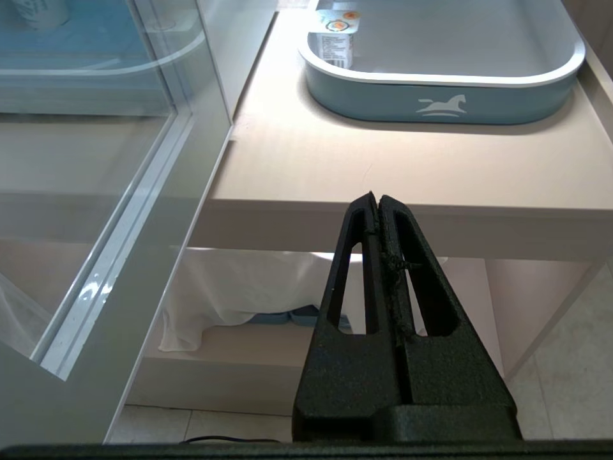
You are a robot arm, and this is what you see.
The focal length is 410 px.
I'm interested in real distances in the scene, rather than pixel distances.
[request] How far apart, point to point, are the spot at pixel [204, 131] and the spot at pixel [257, 187]?
[reply] about 7.6cm
[request] What's the distance to the spot at pixel [257, 187] from the camera position?
[reply] about 44.4cm
[request] How far from the camera would you say the spot at pixel [507, 23] is?
[reply] about 60.7cm
[request] what is distance between the spot at pixel [348, 128] and the spot at pixel [583, 308]
[reply] about 116.3cm
[request] Let me know the depth of the spot at pixel [348, 128].
[reply] about 49.0cm
[request] Report the depth value at the spot at pixel [601, 30].
[reply] about 89.5cm
